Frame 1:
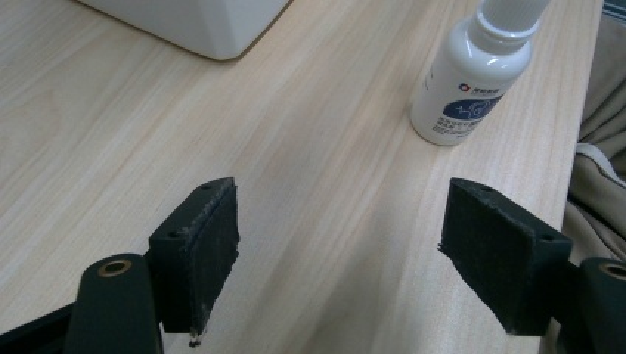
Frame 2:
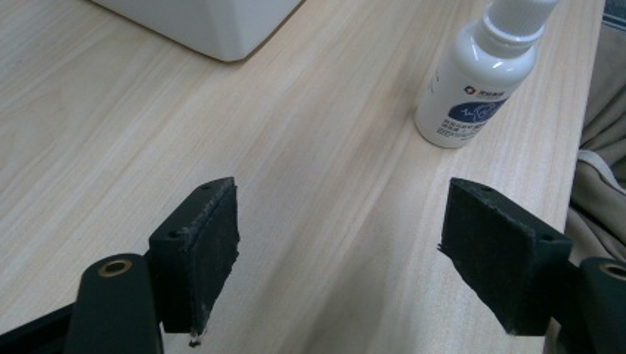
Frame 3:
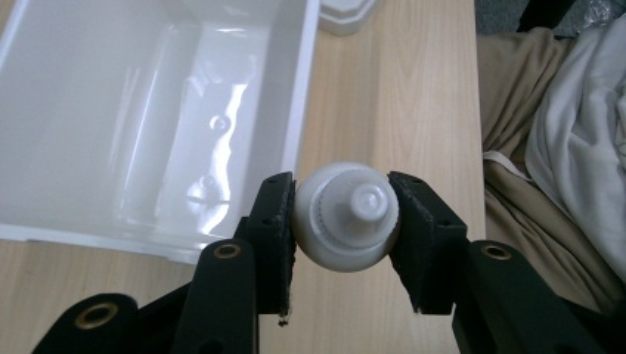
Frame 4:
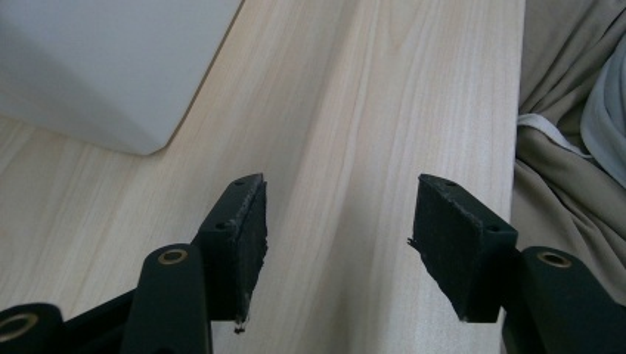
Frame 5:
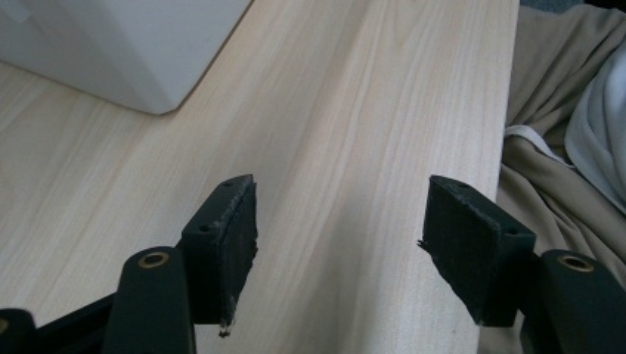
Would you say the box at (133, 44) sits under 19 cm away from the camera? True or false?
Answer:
true
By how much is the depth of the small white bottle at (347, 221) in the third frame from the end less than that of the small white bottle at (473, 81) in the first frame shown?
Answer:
3.5 cm
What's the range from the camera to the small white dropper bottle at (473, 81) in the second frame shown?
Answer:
11.6 cm
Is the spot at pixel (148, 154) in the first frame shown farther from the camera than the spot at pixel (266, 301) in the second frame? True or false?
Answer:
true
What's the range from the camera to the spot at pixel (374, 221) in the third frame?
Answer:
7.7 cm
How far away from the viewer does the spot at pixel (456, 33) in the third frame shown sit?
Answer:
32.5 cm
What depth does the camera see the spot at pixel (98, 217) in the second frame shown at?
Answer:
14.2 cm
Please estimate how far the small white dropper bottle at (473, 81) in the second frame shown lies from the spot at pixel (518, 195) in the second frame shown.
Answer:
6.8 cm
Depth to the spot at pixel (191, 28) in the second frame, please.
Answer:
15.0 cm
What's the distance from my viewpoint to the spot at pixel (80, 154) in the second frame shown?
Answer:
15.4 cm
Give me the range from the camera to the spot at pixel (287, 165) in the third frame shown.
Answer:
16.2 cm
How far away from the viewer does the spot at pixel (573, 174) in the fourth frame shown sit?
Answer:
23.9 cm
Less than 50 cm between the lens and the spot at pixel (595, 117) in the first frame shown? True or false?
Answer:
true
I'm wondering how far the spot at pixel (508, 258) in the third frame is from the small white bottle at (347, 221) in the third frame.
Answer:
3.5 cm
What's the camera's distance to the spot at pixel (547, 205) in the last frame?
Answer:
25.3 cm
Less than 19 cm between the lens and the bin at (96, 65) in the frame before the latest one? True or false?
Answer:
true
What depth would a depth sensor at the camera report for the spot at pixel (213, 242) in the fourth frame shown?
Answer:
7.0 cm
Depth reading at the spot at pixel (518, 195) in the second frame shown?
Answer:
15.0 cm
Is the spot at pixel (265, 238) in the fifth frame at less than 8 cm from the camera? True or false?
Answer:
false
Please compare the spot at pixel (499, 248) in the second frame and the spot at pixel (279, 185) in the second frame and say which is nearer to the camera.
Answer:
the spot at pixel (499, 248) in the second frame
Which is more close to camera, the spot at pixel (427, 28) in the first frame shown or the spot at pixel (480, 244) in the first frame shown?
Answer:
the spot at pixel (480, 244) in the first frame shown
